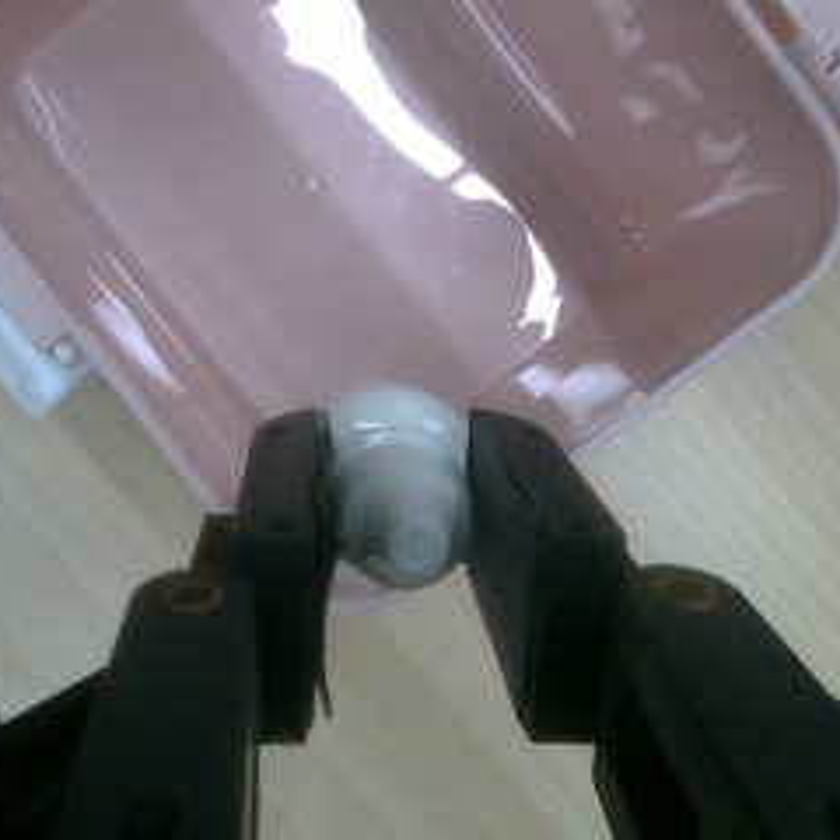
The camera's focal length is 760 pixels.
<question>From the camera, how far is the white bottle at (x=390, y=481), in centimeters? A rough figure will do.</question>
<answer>9 centimeters</answer>
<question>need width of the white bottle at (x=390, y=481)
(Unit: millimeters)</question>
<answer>16 millimeters</answer>
